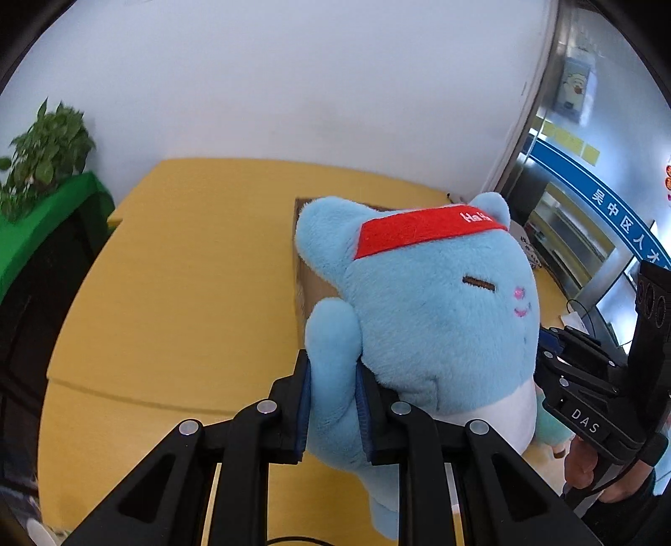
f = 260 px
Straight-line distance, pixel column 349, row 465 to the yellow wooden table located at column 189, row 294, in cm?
33.8 cm
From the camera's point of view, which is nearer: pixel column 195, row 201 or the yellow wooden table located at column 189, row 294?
The yellow wooden table located at column 189, row 294
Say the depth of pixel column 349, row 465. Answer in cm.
9.4 cm
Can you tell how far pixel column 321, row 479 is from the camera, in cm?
21.5 cm
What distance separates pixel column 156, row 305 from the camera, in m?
0.312 m
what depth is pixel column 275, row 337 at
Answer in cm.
32.9 cm
